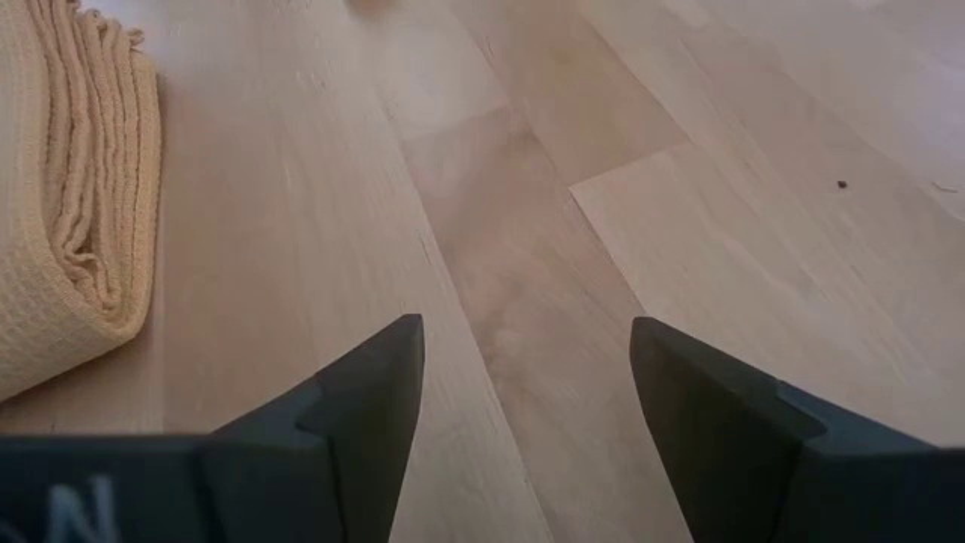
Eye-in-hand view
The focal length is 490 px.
Camera distance of the cloth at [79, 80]?
A) 344 millimetres
B) 183 millimetres
B)
I need to center on the cloth. Shift left or right?
A) left
B) right
A)
